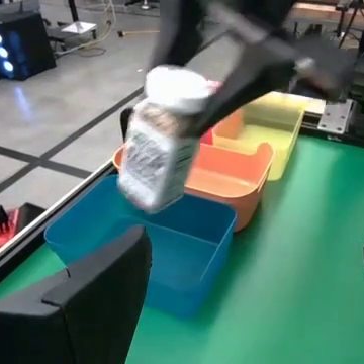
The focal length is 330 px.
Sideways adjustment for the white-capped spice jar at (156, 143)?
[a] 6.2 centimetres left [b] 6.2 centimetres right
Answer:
a
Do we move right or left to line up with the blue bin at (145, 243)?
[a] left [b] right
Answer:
a
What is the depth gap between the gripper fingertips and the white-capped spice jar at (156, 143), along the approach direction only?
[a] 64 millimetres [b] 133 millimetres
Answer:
b
